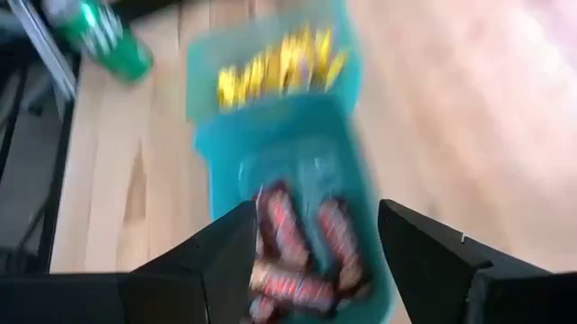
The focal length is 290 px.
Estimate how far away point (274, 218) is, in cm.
28.7
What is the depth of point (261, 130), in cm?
30.5
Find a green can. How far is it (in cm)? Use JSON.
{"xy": [85, 19], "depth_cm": 34.2}
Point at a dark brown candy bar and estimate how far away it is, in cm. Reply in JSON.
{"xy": [337, 230], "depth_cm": 27.1}
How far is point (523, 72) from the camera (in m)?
0.301
